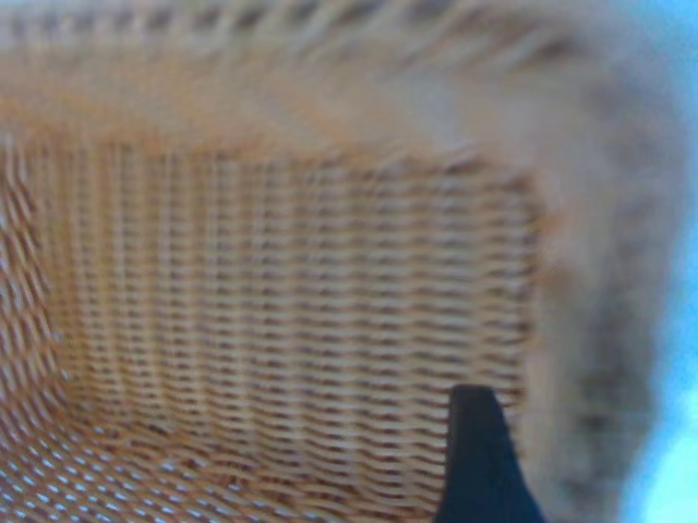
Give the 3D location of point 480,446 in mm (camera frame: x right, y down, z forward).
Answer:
(21, 27, 101)

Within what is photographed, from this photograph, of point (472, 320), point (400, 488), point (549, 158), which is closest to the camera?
point (549, 158)

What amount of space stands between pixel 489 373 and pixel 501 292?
0.028 meters

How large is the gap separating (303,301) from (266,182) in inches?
1.81

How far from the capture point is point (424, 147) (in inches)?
8.26

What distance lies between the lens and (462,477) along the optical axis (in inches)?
3.65

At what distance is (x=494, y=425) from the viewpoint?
107 mm

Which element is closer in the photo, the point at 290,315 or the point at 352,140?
the point at 352,140

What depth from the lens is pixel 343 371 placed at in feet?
0.809

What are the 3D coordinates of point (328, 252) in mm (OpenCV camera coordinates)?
(-5, -5, 236)

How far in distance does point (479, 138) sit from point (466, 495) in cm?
13.4

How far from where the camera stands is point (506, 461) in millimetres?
97

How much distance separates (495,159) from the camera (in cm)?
20.1

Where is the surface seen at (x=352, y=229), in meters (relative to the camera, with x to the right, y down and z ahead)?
(0.003, -0.013, 0.229)

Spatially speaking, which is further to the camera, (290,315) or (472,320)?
(290,315)

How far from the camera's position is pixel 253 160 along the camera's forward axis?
0.794 ft

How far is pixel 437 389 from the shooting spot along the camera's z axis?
229 mm

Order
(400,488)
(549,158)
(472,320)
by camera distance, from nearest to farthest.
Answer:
(549,158) < (472,320) < (400,488)

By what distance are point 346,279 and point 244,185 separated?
0.172 ft

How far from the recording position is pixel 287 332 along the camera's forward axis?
254 millimetres

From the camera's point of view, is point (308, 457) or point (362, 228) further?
point (308, 457)

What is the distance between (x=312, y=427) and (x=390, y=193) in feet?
0.331
